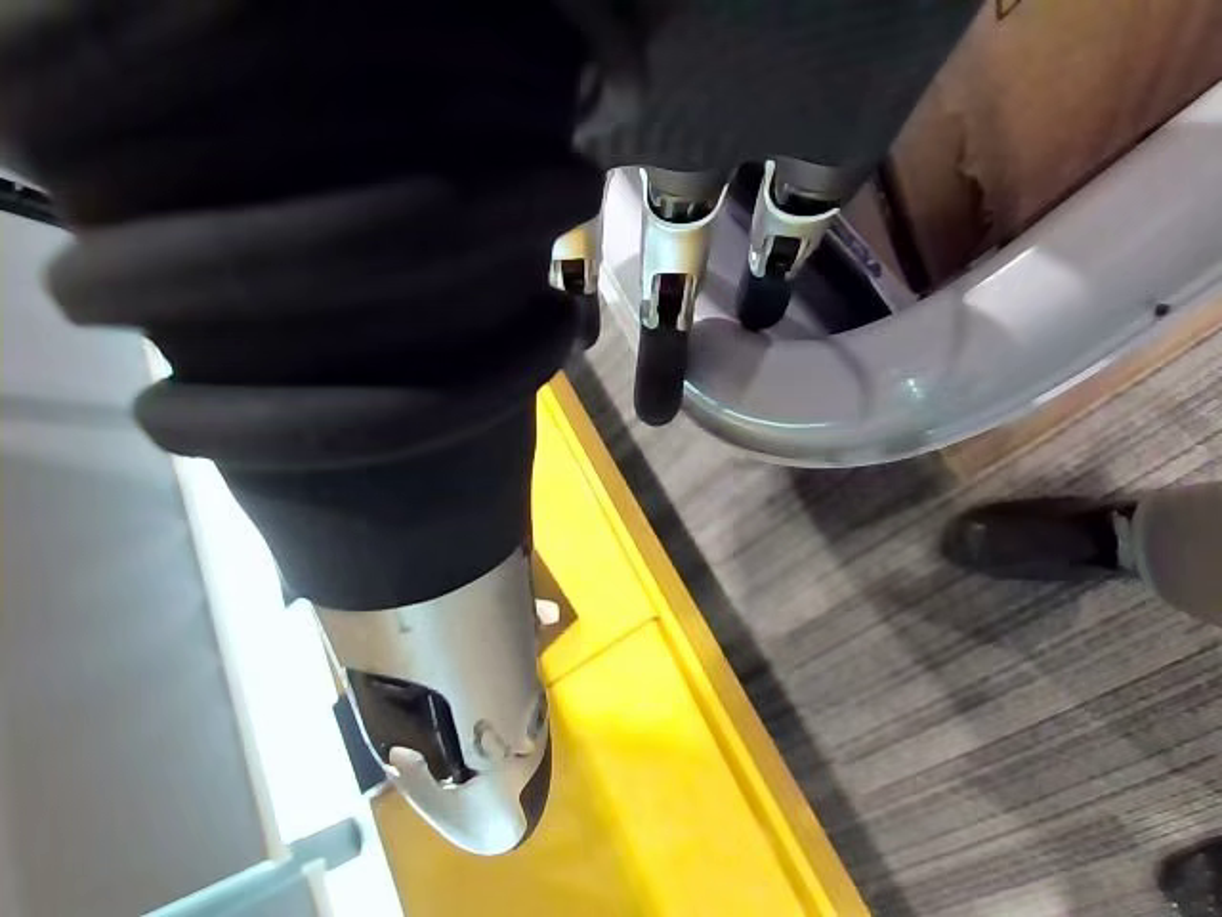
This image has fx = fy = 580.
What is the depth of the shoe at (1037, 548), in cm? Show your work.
Real size: about 7.1 cm
Edge pixels: (1037, 499), (1037, 579)
Size in pixels = 579 - 499 = 80 px
Depth = focal length * real size / size in pixels = 580 * 7.1 / 80 = 51.5 cm
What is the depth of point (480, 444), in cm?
6.2
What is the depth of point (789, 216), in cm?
11.2
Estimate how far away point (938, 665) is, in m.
0.554
